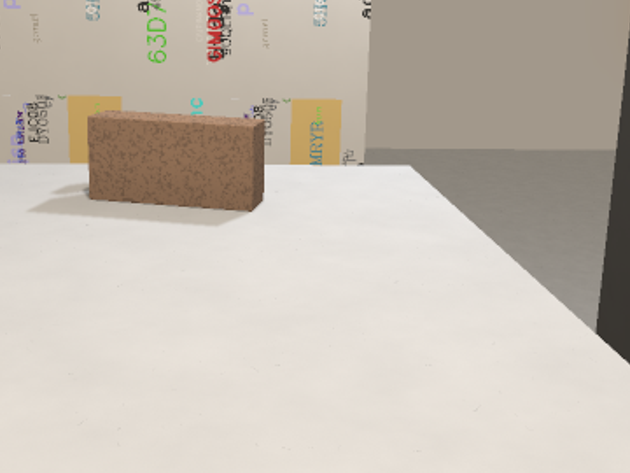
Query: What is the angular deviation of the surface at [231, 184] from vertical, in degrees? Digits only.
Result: 0
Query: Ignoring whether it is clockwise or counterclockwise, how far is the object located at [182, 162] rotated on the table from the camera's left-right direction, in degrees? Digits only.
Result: 10
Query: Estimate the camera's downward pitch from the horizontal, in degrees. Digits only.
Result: 16
